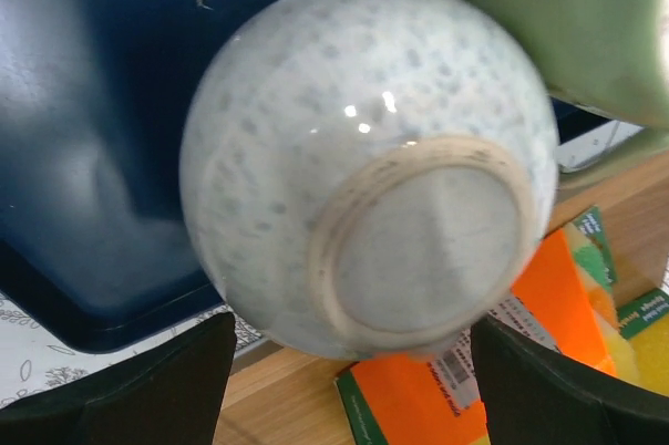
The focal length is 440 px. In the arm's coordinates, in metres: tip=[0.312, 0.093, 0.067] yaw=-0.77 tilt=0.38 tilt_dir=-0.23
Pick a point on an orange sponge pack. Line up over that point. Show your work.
Orange sponge pack: at (554, 312)
Spot straight below the gripper: (316, 242)
Gap right in the picture ≈ 0.092 m
Gap up in the picture ≈ -0.027 m
Picture right, in the arm's axes = (cos(yaw), sin(yaw)) = (cos(-0.77), sin(-0.77)) = (0.718, -0.696)
Picture up, in the arm's axes = (-sin(yaw), cos(yaw)) = (0.696, 0.718)
Move = gap right × picture right + gap up × picture up = 0.092 × (0.718, -0.696) + (-0.027) × (0.696, 0.718) = (0.047, -0.083) m
New position = tip + move = (0.312, 0.093) + (0.047, -0.083) = (0.359, 0.010) m
Distance to move = √(0.047² + (-0.083)²) = 0.095 m
Lined up already (within 0.02 m)? 0.095 ≥ 0.02, so no
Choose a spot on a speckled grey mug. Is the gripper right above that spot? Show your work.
Speckled grey mug: at (366, 179)
Spot straight below the gripper: (316, 242)
Gap right in the picture ≈ -0.008 m, after correcting for the viewing angle (in raw pixels, the point is right of the landing spot)
Gap up in the picture ≈ 0.072 m
Picture right, in the arm's axes = (cos(yaw), sin(yaw)) = (cos(-0.77), sin(-0.77)) = (0.718, -0.696)
Picture up, in the arm's axes = (-sin(yaw), cos(yaw)) = (0.696, 0.718)
Move = gap right × picture right + gap up × picture up = -0.008 × (0.718, -0.696) + 0.072 × (0.696, 0.718) = (0.044, 0.057) m
New position = tip + move = (0.312, 0.093) + (0.044, 0.057) = (0.356, 0.150) m
Distance to move = √(0.044² + 0.057²) = 0.072 m
Lined up (within 0.02 m)? 0.072 ≥ 0.02, so no
